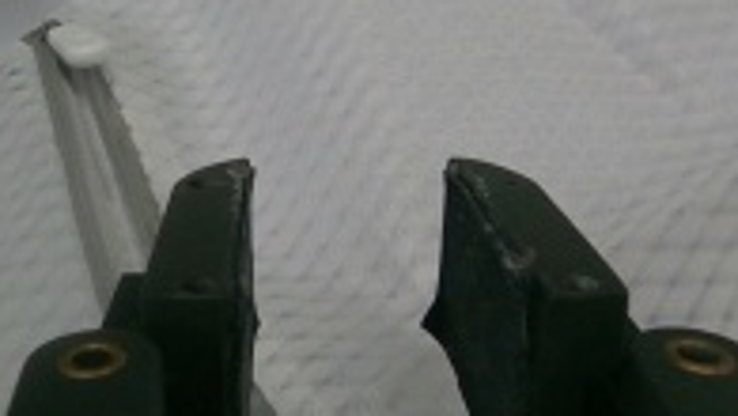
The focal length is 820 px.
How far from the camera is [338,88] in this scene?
0.183 m

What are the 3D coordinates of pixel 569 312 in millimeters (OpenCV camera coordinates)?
(18, 9, 75)

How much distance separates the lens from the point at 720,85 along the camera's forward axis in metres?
0.174

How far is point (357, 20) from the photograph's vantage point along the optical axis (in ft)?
0.630

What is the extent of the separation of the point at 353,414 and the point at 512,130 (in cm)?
6.7

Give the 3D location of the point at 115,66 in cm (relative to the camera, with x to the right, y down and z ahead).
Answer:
(-6.3, -3.5, 19.8)

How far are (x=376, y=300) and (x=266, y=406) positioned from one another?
0.028 m

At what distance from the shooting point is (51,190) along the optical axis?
182 mm

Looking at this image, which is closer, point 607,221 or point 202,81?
point 607,221

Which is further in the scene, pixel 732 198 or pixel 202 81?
pixel 202 81

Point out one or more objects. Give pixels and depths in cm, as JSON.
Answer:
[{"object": "zipper", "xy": [107, 156], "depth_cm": 18.4}]

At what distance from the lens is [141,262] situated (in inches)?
6.59

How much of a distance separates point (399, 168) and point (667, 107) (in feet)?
0.184

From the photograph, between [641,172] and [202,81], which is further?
[202,81]

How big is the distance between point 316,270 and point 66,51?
8.8 cm

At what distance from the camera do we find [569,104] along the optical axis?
0.174m

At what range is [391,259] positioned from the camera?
16.0 centimetres

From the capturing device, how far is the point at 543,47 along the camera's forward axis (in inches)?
7.19
